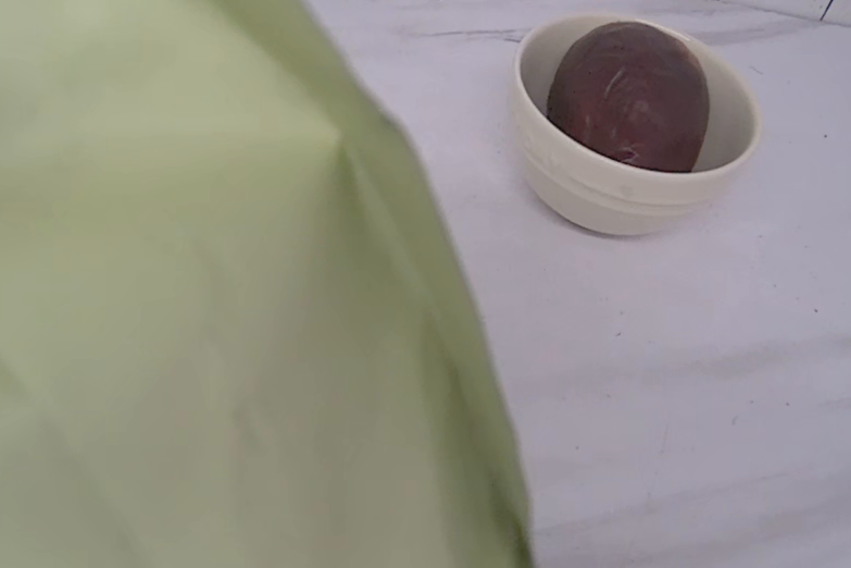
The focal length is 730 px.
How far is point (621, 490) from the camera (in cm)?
28.8
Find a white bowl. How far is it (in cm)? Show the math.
Position in the image: (617, 198)
Edge pixels: (514, 124), (760, 124)
Size in pixels = 760 - 514 = 246 px
Real size: about 11.5 cm
Distance = focal length * real size / size in pixels = 730 * 11.5 / 246 = 34.1 cm
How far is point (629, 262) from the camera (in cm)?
36.4
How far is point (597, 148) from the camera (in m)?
0.326
